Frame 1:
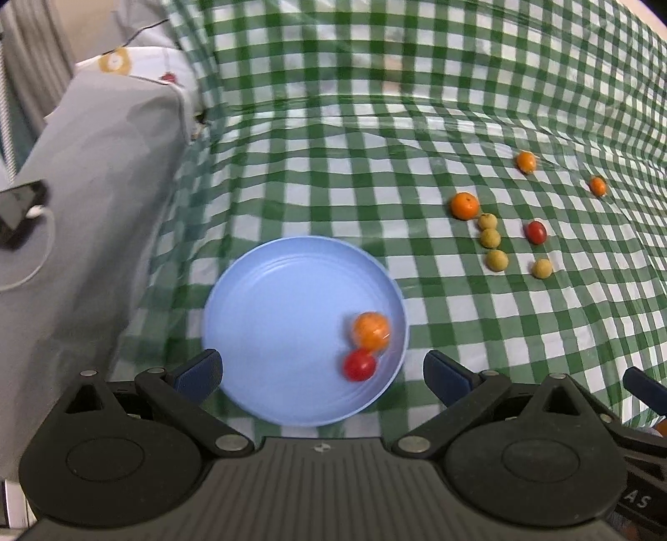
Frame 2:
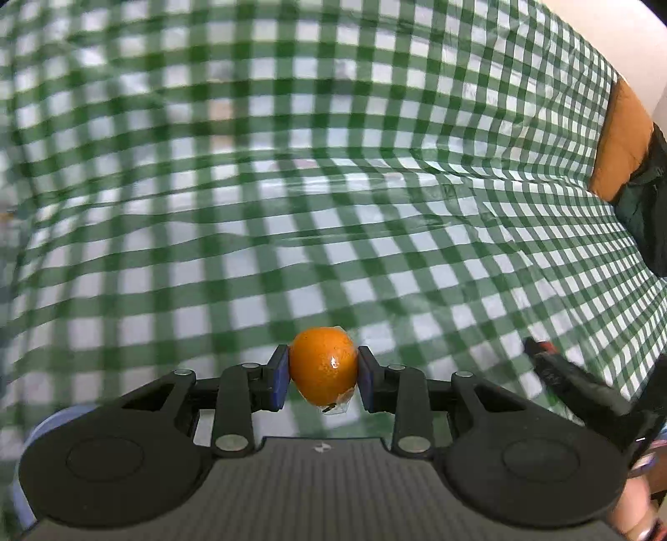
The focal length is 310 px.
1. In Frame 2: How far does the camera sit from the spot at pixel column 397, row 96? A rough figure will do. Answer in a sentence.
As far as I can tell, the spot at pixel column 397, row 96 is 44 centimeters from the camera.
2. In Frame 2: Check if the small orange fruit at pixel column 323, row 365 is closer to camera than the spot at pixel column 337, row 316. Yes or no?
Yes
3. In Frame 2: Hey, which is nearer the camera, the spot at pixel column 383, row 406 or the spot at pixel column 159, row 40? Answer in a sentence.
Checking the spot at pixel column 383, row 406 against the spot at pixel column 159, row 40, the one with less depth is the spot at pixel column 383, row 406.
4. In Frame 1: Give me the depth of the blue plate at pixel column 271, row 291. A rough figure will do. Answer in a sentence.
The camera's distance to the blue plate at pixel column 271, row 291 comes out to 33 centimeters.
